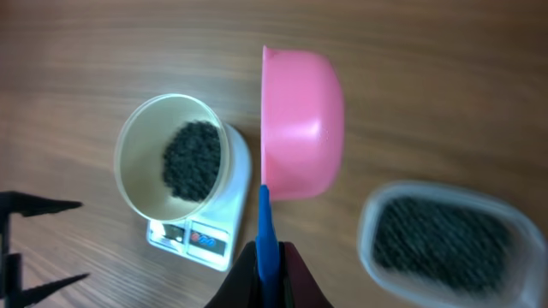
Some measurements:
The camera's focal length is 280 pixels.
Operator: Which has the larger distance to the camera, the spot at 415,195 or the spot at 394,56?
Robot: spot at 394,56
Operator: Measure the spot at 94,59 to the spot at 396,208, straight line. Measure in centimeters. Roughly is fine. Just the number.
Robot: 61
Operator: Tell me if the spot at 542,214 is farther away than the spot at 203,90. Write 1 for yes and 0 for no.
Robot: 0
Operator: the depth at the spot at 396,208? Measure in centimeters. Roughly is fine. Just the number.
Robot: 31
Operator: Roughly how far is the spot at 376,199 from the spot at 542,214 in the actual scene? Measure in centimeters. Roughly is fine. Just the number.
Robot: 20
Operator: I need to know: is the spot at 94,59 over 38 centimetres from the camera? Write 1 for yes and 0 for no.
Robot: 1
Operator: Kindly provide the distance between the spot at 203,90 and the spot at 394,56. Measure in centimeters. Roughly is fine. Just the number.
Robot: 30
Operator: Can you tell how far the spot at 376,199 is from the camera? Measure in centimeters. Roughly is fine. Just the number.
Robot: 31
